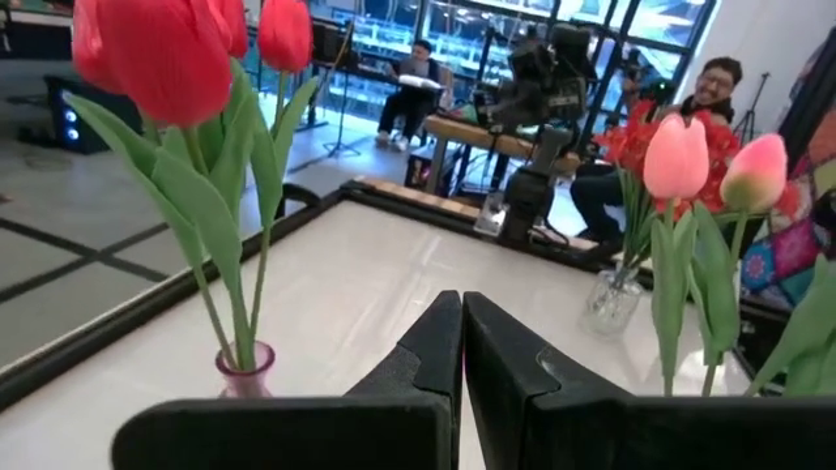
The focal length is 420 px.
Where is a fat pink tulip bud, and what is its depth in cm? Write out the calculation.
Position in the image: (753, 183)
Endpoints: (742, 209), (775, 135)
Size in the image = sqrt((775 - 742)^2 + (209 - 135)^2) = 81 px
Physical size ≈ 4.7 cm
Depth = focal length * physical size / size in the image = 420 * 4.7 / 81 = 24.4 cm
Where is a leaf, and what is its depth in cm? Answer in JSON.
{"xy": [187, 188], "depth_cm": 16.6}
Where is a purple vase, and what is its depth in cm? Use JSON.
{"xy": [244, 383], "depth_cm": 27.8}
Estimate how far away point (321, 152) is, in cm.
394.7
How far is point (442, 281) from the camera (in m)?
0.658
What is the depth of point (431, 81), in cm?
377.1
